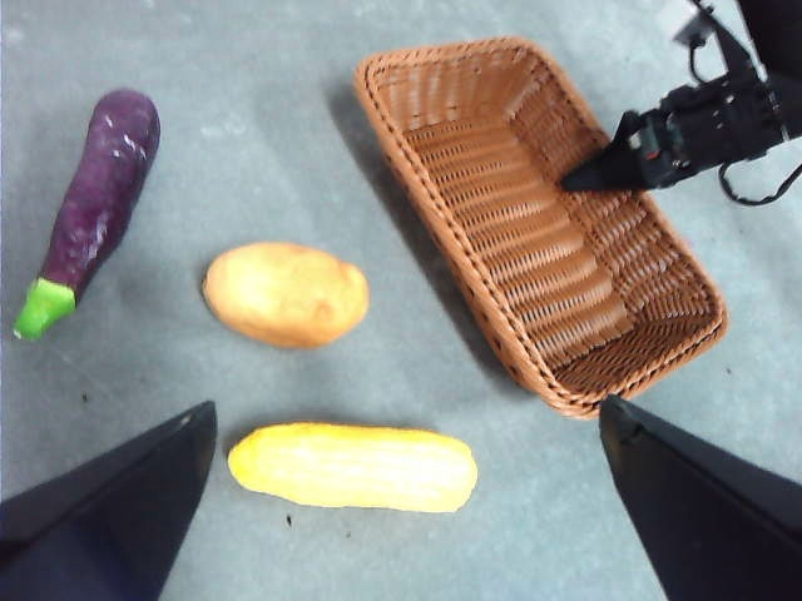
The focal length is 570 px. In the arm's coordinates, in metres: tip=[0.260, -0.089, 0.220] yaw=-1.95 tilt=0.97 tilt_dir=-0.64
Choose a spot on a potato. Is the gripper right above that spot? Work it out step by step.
Potato: at (282, 293)
Going straight down, the gripper lands at: (275, 554)
Gap right in the picture: about -0.020 m
Gap up in the picture: about 0.120 m
Picture right, in the arm's axes = (cos(yaw), sin(yaw)) = (cos(-1.95), sin(-1.95)) = (-0.370, -0.929)
Picture up, in the arm's axes = (-sin(yaw), cos(yaw)) = (0.929, -0.370)
Move = gap right * picture right + gap up * picture up = -0.020 * (-0.370, -0.929) + 0.120 * (0.929, -0.370) = (0.119, -0.026) m
New position = tip + move = (0.260, -0.089) + (0.119, -0.026) = (0.379, -0.115) m
Length of the move = sqrt(0.119^2 + (-0.026)^2) = 0.122 m
Lined up (within 0.02 m)? 0.122 >= 0.02, so no
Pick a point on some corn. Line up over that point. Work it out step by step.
Corn: at (307, 463)
Going straight down, the gripper lands at: (275, 554)
Gap right in the picture: about 0.007 m
Gap up in the picture: about 0.037 m
Picture right, in the arm's axes = (cos(yaw), sin(yaw)) = (cos(-1.95), sin(-1.95)) = (-0.370, -0.929)
Picture up, in the arm's axes = (-sin(yaw), cos(yaw)) = (0.929, -0.370)
Move = gap right * picture right + gap up * picture up = 0.007 * (-0.370, -0.929) + 0.037 * (0.929, -0.370) = (0.032, -0.020) m
New position = tip + move = (0.260, -0.089) + (0.032, -0.020) = (0.292, -0.109) m
Length of the move = sqrt(0.032^2 + (-0.020)^2) = 0.038 m
Lined up before moving (within 0.02 m)? 0.038 >= 0.02, so no
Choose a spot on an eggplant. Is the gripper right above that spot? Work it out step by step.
Eggplant: at (102, 197)
Going straight down, the gripper lands at: (275, 554)
Gap right in the picture: about -0.123 m
Gap up in the picture: about 0.173 m
Picture right, in the arm's axes = (cos(yaw), sin(yaw)) = (cos(-1.95), sin(-1.95)) = (-0.370, -0.929)
Picture up, in the arm's axes = (-sin(yaw), cos(yaw)) = (0.929, -0.370)
Move = gap right * picture right + gap up * picture up = -0.123 * (-0.370, -0.929) + 0.173 * (0.929, -0.370) = (0.206, 0.050) m
New position = tip + move = (0.260, -0.089) + (0.206, 0.050) = (0.466, -0.039) m
Length of the move = sqrt(0.206^2 + 0.050^2) = 0.212 m
Lined up (within 0.02 m)? 0.212 >= 0.02, so no
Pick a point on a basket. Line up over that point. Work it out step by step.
Basket: at (589, 297)
Going straight down, the gripper lands at: (275, 554)
Gap right in the picture: about 0.224 m
Gap up in the picture: about 0.198 m
Picture right, in the arm's axes = (cos(yaw), sin(yaw)) = (cos(-1.95), sin(-1.95)) = (-0.370, -0.929)
Picture up, in the arm's axes = (-sin(yaw), cos(yaw)) = (0.929, -0.370)
Move = gap right * picture right + gap up * picture up = 0.224 * (-0.370, -0.929) + 0.198 * (0.929, -0.370) = (0.101, -0.281) m
New position = tip + move = (0.260, -0.089) + (0.101, -0.281) = (0.361, -0.370) m
Length of the move = sqrt(0.101^2 + (-0.281)^2) = 0.299 m
Lined up before moving (within 0.02 m)? 0.299 >= 0.02, so no
